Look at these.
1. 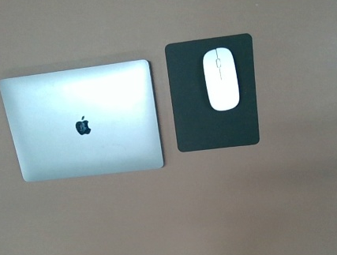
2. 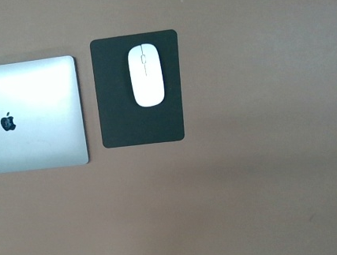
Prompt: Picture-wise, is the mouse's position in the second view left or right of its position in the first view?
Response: left

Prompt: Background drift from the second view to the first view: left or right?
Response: right

